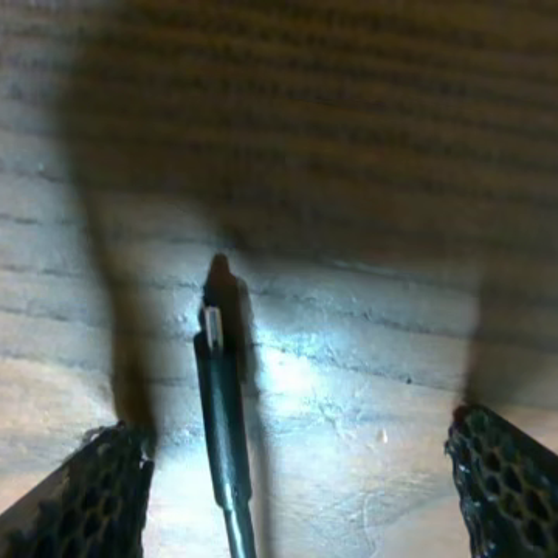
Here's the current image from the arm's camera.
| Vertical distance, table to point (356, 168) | 0.000 meters. |
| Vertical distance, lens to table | 0.066 meters. |
